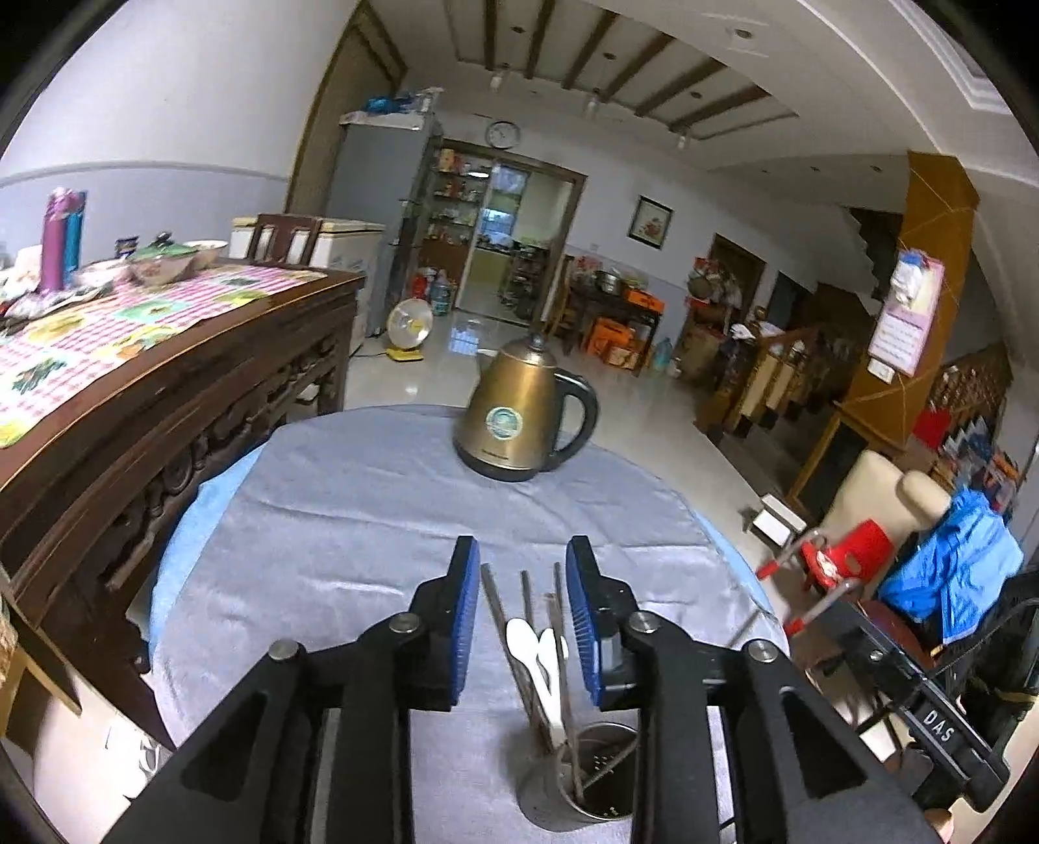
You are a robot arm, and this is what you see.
110 mm wide hole, the gold electric kettle pass or not -> No.
What's the distance from my viewpoint to the gold electric kettle? -> It's about 615 mm away.
